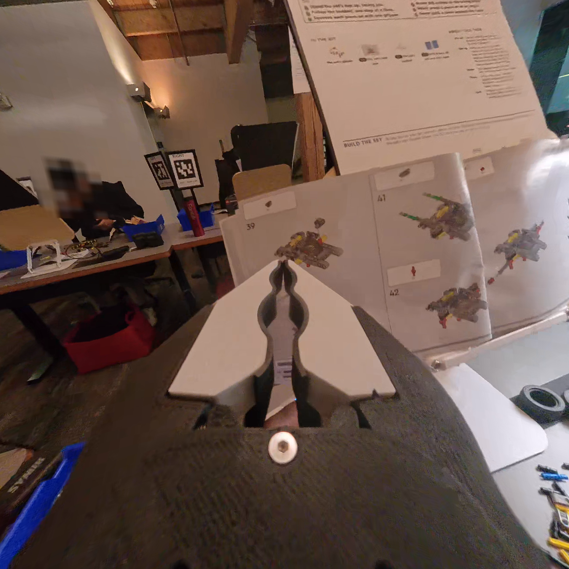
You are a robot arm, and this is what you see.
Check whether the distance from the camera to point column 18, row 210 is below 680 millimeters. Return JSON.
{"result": false}
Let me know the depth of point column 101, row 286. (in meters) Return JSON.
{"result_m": 1.360}
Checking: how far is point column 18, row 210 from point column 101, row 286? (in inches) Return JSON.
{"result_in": 19.8}
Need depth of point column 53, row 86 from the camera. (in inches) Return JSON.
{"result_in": 117.2}
